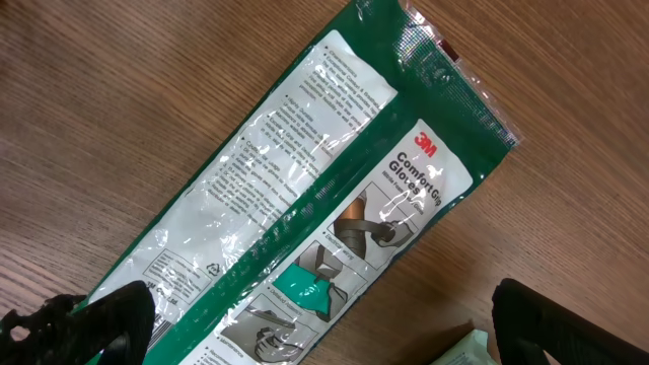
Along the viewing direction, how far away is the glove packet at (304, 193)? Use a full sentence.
Along the camera's viewing axis, the glove packet at (304, 193) is 0.19 metres out.

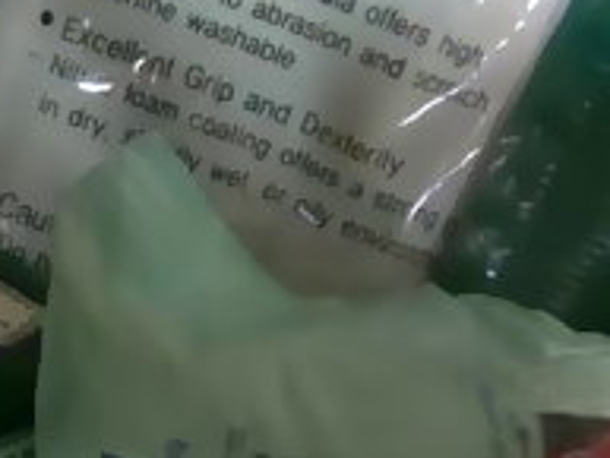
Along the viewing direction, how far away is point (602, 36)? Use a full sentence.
Along the camera's viewing axis, point (602, 36) is 0.09 metres out.

